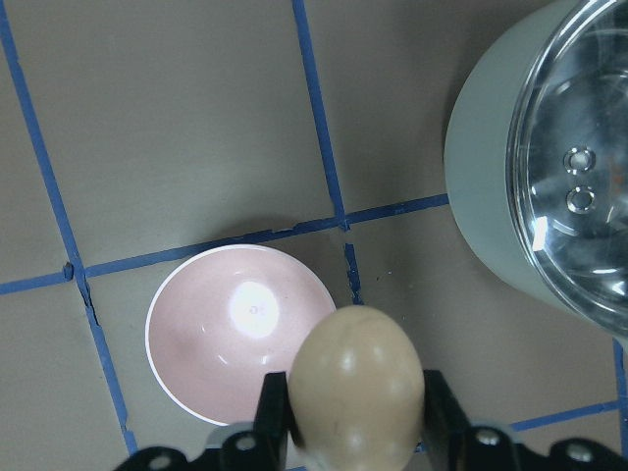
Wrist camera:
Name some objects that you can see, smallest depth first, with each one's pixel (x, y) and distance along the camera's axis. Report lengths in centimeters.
- white pot with metal interior: [565, 81]; 34.0 cm
- pink bowl: [228, 317]; 40.3 cm

